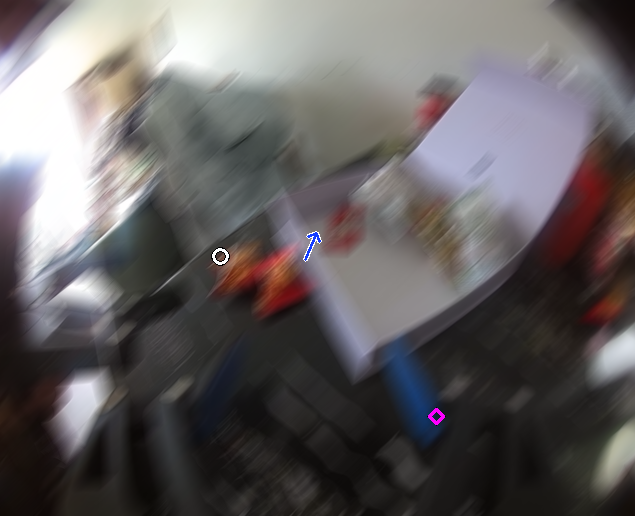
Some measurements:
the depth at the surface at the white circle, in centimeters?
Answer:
29.1
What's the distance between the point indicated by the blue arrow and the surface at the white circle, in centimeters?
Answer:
12.7
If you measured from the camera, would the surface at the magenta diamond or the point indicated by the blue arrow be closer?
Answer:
surface at the magenta diamond
